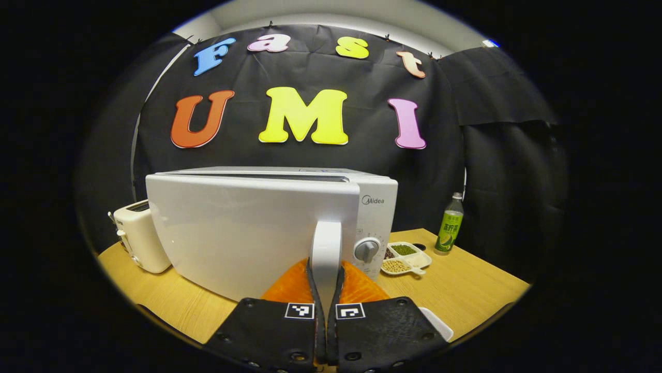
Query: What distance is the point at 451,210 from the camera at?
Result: roughly 340 mm
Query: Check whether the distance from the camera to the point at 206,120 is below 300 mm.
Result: no
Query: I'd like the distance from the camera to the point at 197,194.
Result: roughly 112 mm
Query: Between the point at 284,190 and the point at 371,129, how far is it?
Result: roughly 593 mm
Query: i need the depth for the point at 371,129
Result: roughly 606 mm
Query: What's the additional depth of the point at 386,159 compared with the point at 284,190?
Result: roughly 504 mm
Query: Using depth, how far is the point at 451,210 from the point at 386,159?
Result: roughly 355 mm
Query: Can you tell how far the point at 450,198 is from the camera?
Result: roughly 712 mm
